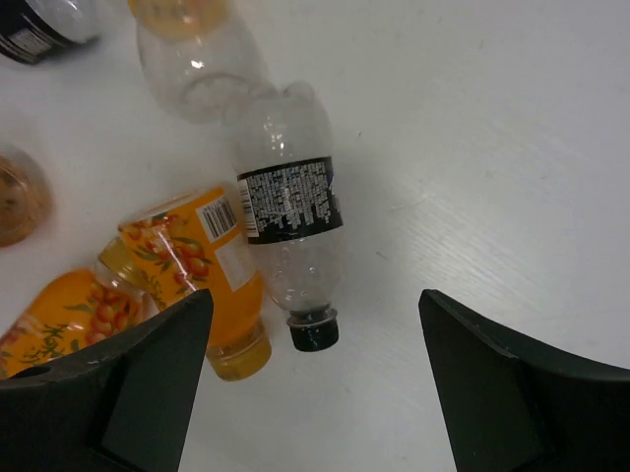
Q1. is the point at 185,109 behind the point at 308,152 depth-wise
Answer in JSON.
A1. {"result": true}

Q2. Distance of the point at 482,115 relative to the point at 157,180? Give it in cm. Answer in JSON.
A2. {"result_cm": 22.2}

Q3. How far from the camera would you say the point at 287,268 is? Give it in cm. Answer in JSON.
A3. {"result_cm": 21.8}

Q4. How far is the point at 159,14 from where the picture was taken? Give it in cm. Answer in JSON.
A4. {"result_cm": 22.8}

